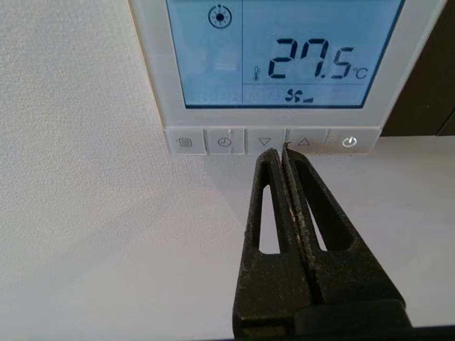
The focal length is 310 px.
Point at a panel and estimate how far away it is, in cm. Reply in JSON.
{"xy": [155, 71], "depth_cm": 9.5}
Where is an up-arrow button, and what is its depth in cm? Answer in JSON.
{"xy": [304, 141], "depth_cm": 11.9}
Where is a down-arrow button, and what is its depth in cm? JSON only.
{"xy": [264, 141], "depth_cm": 11.9}
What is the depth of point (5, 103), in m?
0.131
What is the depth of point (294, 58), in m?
0.092
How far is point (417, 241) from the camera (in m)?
0.250
